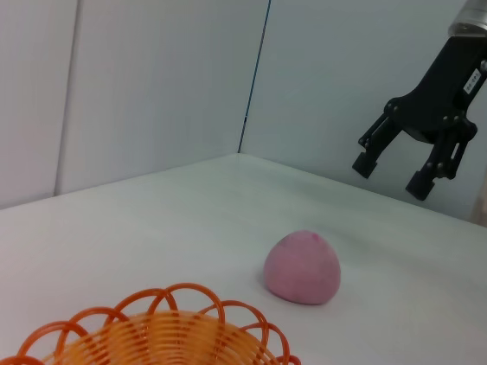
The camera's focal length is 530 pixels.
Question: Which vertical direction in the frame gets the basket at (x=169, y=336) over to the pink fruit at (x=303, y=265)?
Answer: up

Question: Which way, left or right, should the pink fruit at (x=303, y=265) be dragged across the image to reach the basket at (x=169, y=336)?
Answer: left

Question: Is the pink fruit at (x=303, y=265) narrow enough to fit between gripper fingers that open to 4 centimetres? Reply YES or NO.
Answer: NO

